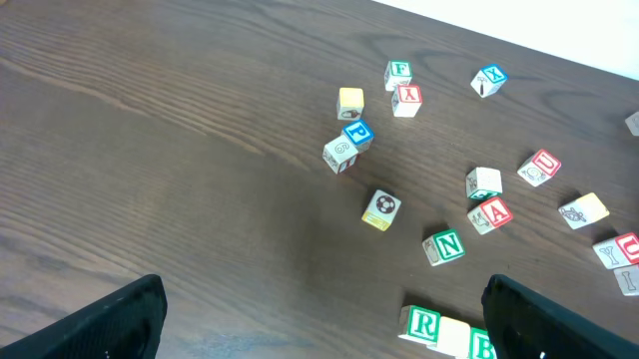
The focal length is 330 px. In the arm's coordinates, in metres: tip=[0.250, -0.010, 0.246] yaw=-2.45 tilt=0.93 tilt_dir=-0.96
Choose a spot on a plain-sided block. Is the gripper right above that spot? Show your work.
Plain-sided block: at (584, 210)
Going straight down, the gripper lands at: (291, 328)
Offset right in the image ≈ 0.336 m
Offset up in the image ≈ 0.127 m
Image right, in the arm's axes = (cos(yaw), sin(yaw)) = (cos(-2.45), sin(-2.45)) = (-0.770, -0.638)
Image up, in the arm's axes = (-sin(yaw), cos(yaw)) = (0.638, -0.770)
Move = offset right × image right + offset up × image up = 0.336 × (-0.770, -0.638) + 0.127 × (0.638, -0.770) = (-0.178, -0.312) m
Target = tip + move = (0.250, -0.010) + (-0.178, -0.312) = (0.072, -0.322) m
Distance to move = √((-0.178)² + (-0.312)²) = 0.359 m
Lined up (within 0.02 m)? 0.359 ≥ 0.02, so no
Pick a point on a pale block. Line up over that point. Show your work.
Pale block: at (382, 208)
Going straight down, the gripper lands at: (291, 328)
Offset right in the image ≈ 0.092 m
Offset up in the image ≈ 0.119 m
Image right, in the arm's axes = (cos(yaw), sin(yaw)) = (cos(-2.45), sin(-2.45)) = (-0.770, -0.638)
Image up, in the arm's axes = (-sin(yaw), cos(yaw)) = (0.638, -0.770)
Move = offset right × image right + offset up × image up = 0.092 × (-0.770, -0.638) + 0.119 × (0.638, -0.770) = (0.005, -0.150) m
Target = tip + move = (0.250, -0.010) + (0.005, -0.150) = (0.255, -0.160) m
Distance to move = √(0.005² + (-0.150)²) = 0.150 m
Already lined up (within 0.02 m)? 0.150 ≥ 0.02, so no
